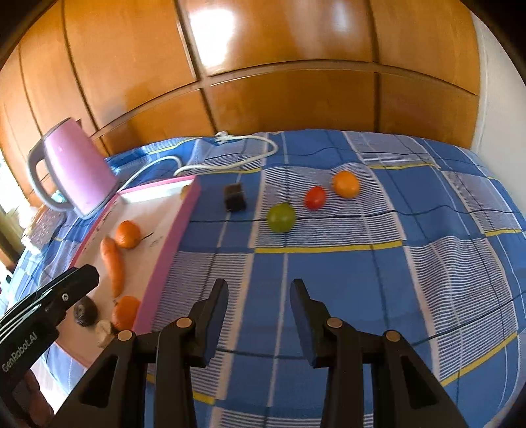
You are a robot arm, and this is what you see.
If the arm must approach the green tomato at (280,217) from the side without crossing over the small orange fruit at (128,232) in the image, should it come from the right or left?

right

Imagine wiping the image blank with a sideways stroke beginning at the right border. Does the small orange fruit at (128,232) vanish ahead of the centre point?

no

